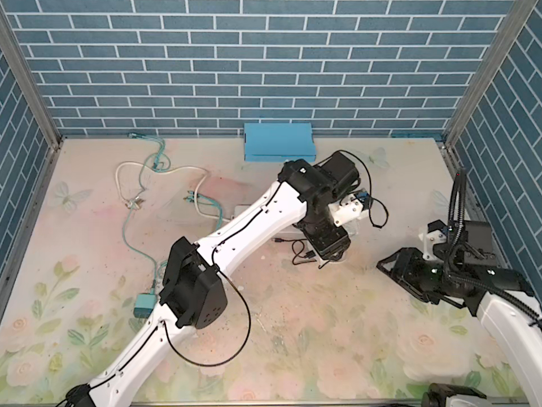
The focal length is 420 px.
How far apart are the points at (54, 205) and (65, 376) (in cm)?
43.8
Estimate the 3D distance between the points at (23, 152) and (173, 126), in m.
0.413
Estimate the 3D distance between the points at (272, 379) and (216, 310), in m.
0.283
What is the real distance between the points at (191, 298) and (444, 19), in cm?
87.2
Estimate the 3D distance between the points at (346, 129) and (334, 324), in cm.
60.8
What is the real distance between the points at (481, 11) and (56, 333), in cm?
120.0
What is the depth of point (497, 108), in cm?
107.5
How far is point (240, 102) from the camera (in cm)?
118.1
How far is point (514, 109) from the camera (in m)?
1.005
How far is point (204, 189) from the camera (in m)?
1.105
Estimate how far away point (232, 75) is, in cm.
110.8
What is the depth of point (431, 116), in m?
1.231
